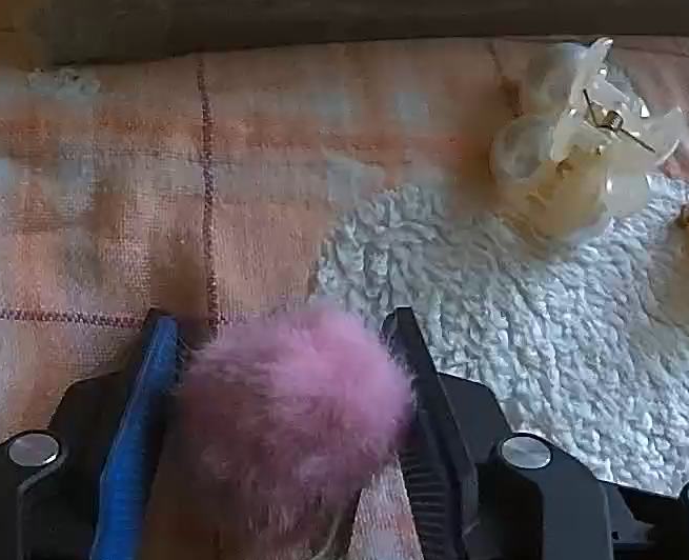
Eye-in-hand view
Tell me the distance between the camera and the spot at pixel (349,392). Use inches. No need to be exact. Answer in JSON.
Answer:
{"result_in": 4}
What distance separates the spot at pixel (264,439) from the camera? Use inches. No need to be exact. Answer in JSON.
Answer:
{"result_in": 4}
How far does the camera sit from the spot at pixel (89,28)? Use inches. No need to be exact. Answer in JSON.
Answer:
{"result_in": 5}
Measure how far the spot at pixel (320,274) and the spot at pixel (259,82) are from each other. Use inches. No need to be exact. Answer in JSON.
Answer:
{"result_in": 2}
How far away does the spot at pixel (259,82) sit from the point where this was shot? Use inches. No need to be exact. Answer in JSON.
Answer:
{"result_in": 6}
